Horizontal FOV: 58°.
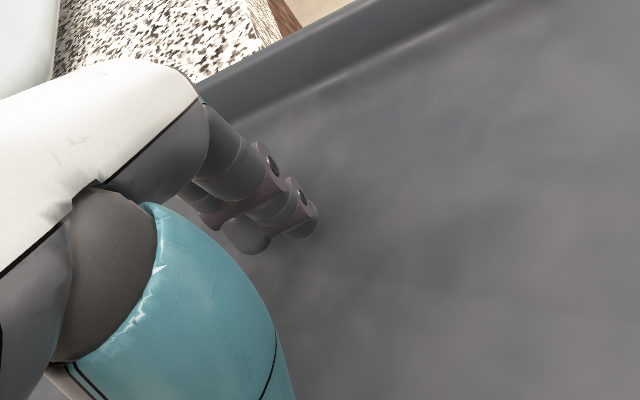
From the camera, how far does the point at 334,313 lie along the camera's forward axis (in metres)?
0.246

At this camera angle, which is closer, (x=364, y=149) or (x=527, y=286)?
(x=527, y=286)

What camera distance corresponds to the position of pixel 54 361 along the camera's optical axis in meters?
0.095

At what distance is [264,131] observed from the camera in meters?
0.338

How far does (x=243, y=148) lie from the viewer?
0.604 feet

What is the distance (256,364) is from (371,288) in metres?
0.140

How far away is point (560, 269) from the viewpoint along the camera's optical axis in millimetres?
206

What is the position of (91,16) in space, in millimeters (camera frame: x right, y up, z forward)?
(-246, 197, 614)

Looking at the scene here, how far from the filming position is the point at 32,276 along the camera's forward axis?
0.257 ft

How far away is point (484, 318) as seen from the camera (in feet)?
0.692

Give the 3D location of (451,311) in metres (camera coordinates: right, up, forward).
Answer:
(0.050, -0.043, 0.219)

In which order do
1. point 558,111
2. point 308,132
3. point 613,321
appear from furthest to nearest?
point 308,132 > point 558,111 > point 613,321

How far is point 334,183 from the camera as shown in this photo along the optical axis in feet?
0.939

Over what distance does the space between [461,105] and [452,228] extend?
6.6cm

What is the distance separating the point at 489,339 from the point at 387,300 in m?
0.046

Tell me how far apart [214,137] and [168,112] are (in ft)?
0.126

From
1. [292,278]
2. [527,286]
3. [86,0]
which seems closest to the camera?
[527,286]

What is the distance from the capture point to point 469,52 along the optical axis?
11.26 inches

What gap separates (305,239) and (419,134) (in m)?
0.075

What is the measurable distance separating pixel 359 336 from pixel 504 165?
0.094 meters

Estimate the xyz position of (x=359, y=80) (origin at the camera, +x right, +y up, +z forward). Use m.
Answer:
(0.022, 0.066, 0.318)

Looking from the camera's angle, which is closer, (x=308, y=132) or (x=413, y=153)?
(x=413, y=153)

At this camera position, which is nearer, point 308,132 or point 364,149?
point 364,149
